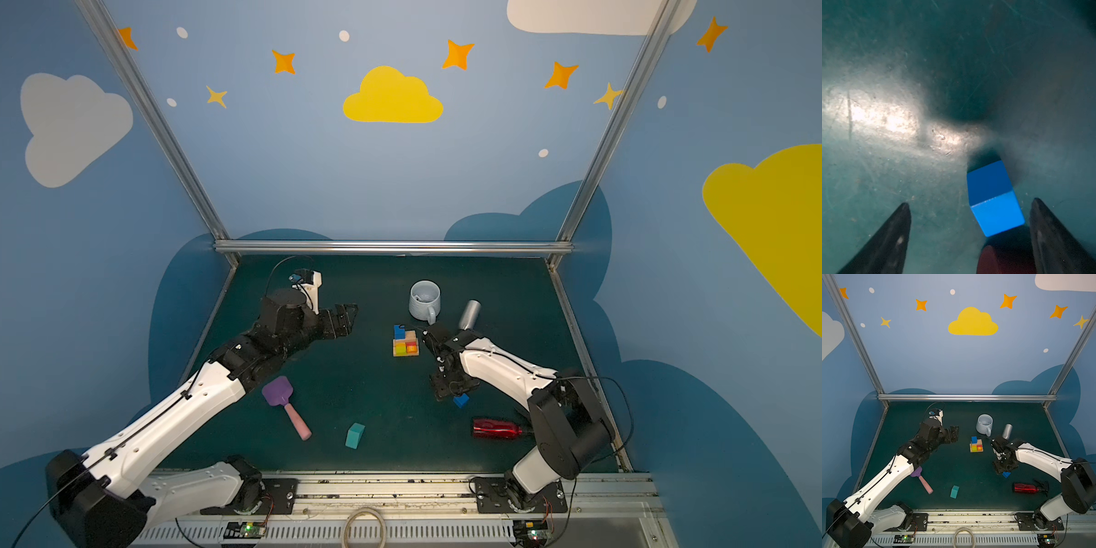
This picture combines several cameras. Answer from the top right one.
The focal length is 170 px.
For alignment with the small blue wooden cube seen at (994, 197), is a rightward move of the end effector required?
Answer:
Yep.
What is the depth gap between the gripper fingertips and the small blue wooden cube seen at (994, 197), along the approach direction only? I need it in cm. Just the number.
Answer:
1.2
